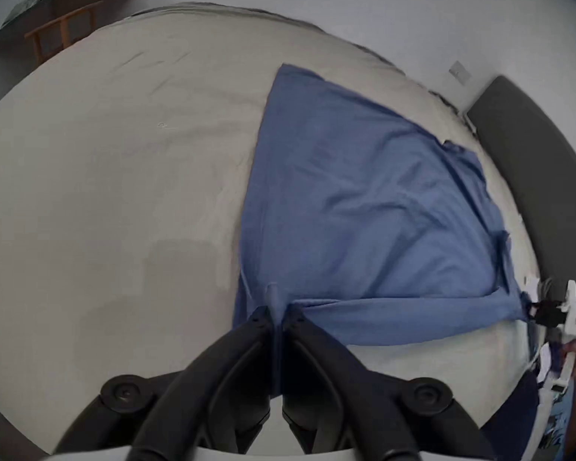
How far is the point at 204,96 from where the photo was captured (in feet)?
0.787

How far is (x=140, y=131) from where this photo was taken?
18.4 cm

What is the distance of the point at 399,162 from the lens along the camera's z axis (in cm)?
30.8

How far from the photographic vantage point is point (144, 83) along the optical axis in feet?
0.723

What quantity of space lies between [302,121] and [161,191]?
209 mm

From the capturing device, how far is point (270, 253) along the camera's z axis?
7.17 inches

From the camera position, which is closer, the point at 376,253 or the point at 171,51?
the point at 376,253

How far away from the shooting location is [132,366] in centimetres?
10.5

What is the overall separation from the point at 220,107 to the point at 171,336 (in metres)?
0.263

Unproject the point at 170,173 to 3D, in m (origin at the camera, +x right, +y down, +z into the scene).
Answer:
(-0.112, -0.054, 0.178)

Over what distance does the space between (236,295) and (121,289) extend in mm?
92

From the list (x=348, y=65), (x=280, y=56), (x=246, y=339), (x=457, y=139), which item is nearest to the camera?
(x=246, y=339)

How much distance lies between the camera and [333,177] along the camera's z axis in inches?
9.43

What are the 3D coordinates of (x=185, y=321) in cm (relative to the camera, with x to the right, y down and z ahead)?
(-7.4, 6.8, 13.4)

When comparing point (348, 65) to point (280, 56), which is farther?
point (348, 65)

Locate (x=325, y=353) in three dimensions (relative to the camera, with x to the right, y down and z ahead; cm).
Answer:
(1.4, 4.6, 7.0)

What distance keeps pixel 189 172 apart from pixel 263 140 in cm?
9.6

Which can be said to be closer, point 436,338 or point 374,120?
point 436,338

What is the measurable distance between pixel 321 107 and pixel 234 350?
1.157ft

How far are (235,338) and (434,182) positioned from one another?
40.1cm

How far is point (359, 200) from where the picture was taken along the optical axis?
0.242 m

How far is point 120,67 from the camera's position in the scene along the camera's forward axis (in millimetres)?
223

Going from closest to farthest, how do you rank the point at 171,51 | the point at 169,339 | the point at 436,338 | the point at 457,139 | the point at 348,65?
the point at 169,339 → the point at 436,338 → the point at 171,51 → the point at 348,65 → the point at 457,139
